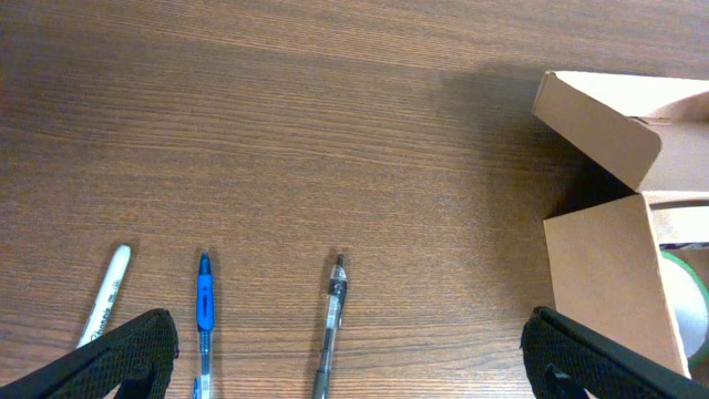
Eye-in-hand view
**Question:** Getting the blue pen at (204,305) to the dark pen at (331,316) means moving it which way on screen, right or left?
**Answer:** right

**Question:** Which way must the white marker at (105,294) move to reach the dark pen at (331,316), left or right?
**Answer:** right

